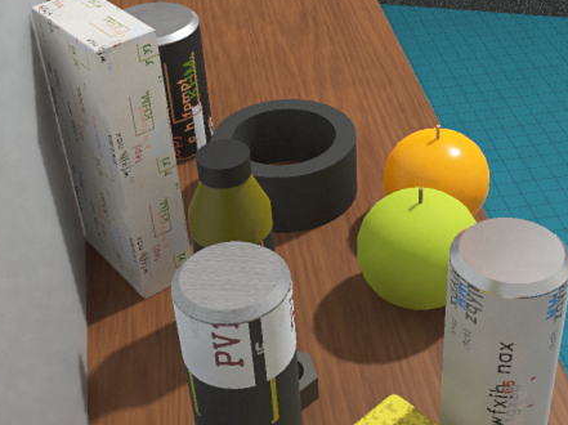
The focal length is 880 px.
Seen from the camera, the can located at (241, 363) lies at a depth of 15.1 inches.
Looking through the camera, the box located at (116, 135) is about 19.7 inches away.
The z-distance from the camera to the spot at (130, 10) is 26.7 inches.
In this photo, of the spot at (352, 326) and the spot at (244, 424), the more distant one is the spot at (352, 326).
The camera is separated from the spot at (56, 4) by 20.5 inches.
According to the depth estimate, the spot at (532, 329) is 15.1 inches from the camera.
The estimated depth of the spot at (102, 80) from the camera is 18.8 inches.
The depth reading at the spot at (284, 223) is 24.3 inches.
